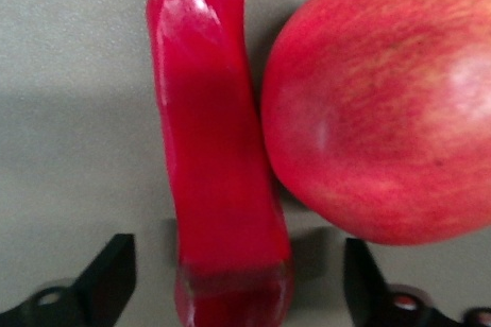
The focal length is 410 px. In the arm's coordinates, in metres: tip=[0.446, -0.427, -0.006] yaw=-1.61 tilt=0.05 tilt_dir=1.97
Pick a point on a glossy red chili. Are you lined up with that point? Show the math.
Glossy red chili: pixel (235, 275)
Where the gripper would land: (239, 266)
Offset right in the image ≈ 0.003 m
Offset up in the image ≈ 0.014 m (measured parallel to the ground, though from here the point appears below the landing spot)
Image right, in the arm's axes = (cos(yaw), sin(yaw)) = (cos(-1.61), sin(-1.61)) = (-0.039, -0.999)
Image up, in the arm's axes = (-sin(yaw), cos(yaw)) = (0.999, -0.039)
Move = offset right * image right + offset up * image up = 0.003 * (-0.039, -0.999) + 0.014 * (0.999, -0.039) = (0.014, -0.004) m
New position = tip + move = (0.446, -0.427) + (0.014, -0.004) = (0.460, -0.431) m
Distance to move = sqrt(0.014^2 + (-0.004)^2) = 0.015 m
Lined up (within 0.02 m)? 0.015 < 0.02, so yes
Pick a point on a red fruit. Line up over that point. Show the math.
Red fruit: pixel (417, 108)
Where the gripper would land: (239, 266)
Offset right in the image ≈ 0.046 m
Offset up in the image ≈ 0.070 m
Image right, in the arm's axes = (cos(yaw), sin(yaw)) = (cos(-1.61), sin(-1.61)) = (-0.039, -0.999)
Image up, in the arm's axes = (-sin(yaw), cos(yaw)) = (0.999, -0.039)
Move = offset right * image right + offset up * image up = 0.046 * (-0.039, -0.999) + 0.070 * (0.999, -0.039) = (0.068, -0.049) m
New position = tip + move = (0.446, -0.427) + (0.068, -0.049) = (0.514, -0.476) m
Distance to move = sqrt(0.068^2 + (-0.049)^2) = 0.084 m
Lined up already (within 0.02 m)? 0.084 >= 0.02, so no
